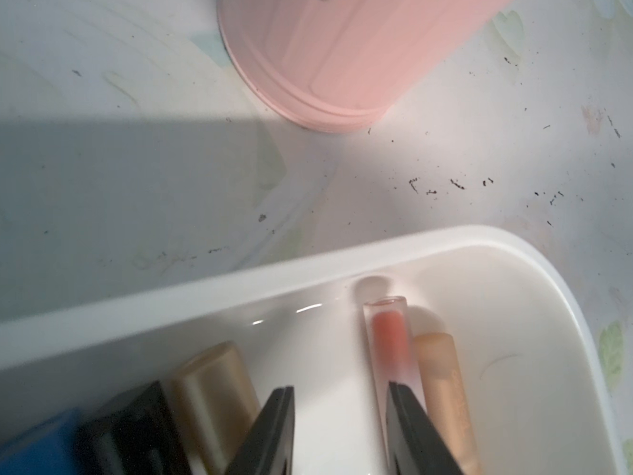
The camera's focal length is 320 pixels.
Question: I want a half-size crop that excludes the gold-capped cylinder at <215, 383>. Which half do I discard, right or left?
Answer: left

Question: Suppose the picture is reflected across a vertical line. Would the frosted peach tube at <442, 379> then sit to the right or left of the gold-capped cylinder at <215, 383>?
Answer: left

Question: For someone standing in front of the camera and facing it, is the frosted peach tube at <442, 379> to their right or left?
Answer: left

